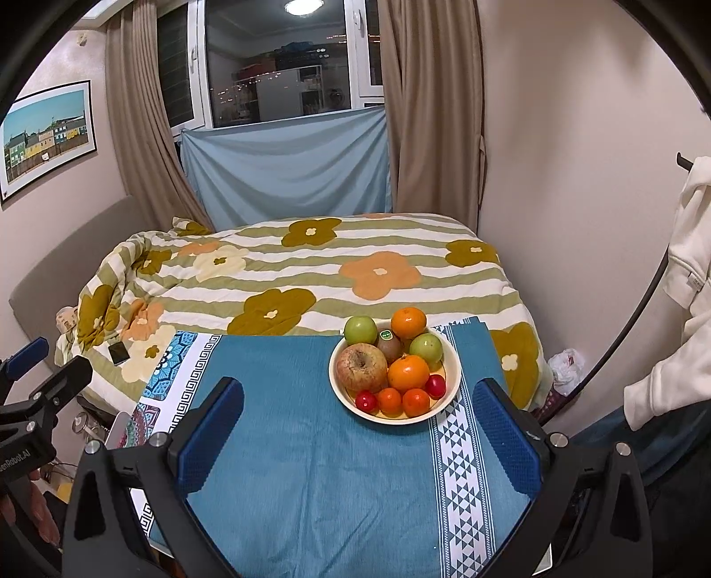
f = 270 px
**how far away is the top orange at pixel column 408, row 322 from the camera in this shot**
about 0.423 m

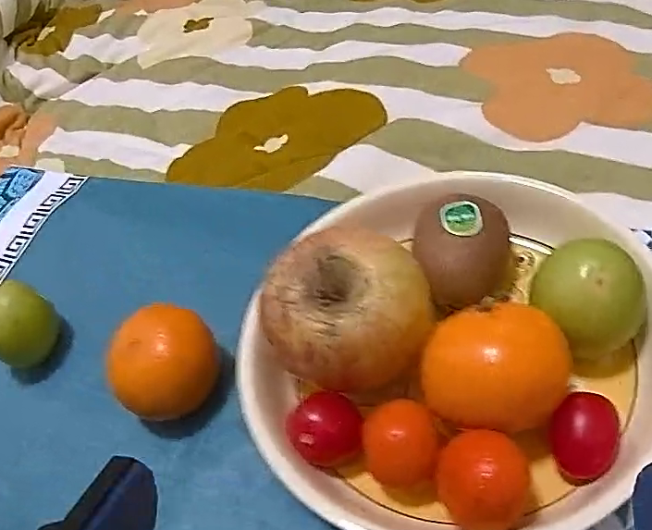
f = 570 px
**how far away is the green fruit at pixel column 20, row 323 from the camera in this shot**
about 0.298 m

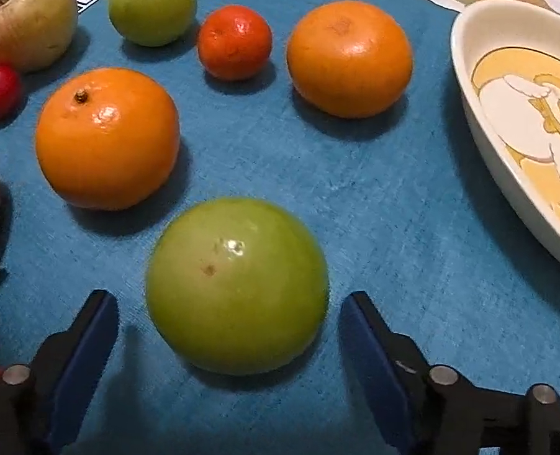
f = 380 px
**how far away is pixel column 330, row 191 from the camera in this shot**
about 0.157 m

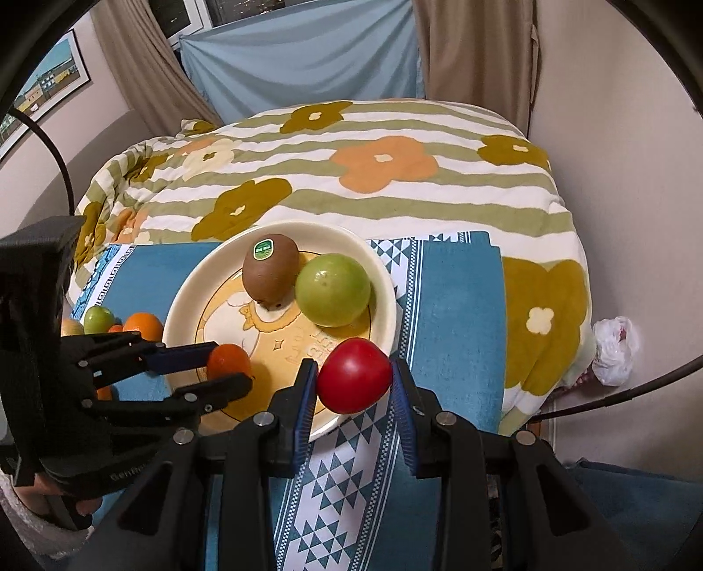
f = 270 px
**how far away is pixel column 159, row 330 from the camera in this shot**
about 0.211 m

